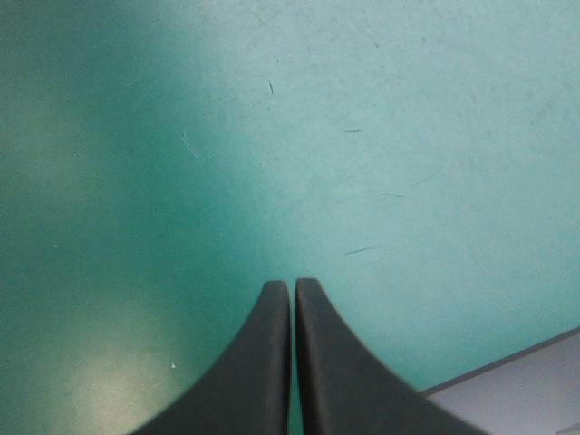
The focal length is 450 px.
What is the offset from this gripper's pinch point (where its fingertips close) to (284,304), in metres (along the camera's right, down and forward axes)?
(-0.002, -0.007, -0.020)

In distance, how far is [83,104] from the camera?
0.25m

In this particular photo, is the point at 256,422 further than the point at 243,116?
No

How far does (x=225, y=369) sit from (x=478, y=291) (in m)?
0.18

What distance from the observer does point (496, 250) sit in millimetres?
223

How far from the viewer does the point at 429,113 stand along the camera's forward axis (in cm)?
24.3

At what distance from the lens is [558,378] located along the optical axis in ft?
0.68

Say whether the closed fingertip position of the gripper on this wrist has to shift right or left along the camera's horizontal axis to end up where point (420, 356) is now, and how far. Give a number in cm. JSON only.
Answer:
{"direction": "right", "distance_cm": 6.2}

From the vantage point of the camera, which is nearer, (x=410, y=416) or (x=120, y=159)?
(x=410, y=416)

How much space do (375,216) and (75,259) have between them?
153 mm

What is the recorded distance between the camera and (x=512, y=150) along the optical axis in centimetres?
23.6

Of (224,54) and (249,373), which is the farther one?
(224,54)

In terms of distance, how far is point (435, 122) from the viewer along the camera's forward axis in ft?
0.79

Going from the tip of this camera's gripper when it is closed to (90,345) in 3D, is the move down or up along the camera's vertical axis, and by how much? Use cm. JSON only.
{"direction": "down", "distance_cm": 4.1}

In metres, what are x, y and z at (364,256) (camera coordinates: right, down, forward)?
(0.039, 0.031, 0.224)

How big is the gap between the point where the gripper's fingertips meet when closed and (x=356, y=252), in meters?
0.11

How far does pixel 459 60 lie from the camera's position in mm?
250

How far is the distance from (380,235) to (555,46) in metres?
0.15

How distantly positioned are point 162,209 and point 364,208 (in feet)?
0.34

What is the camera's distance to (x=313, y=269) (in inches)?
8.79

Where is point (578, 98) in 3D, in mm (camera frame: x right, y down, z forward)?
(158, -52, 244)

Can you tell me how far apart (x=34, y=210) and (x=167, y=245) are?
7.2 centimetres

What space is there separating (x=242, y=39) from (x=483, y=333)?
19.7cm

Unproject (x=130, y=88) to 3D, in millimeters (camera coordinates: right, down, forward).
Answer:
(-85, -59, 246)

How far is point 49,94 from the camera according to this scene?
0.25 meters
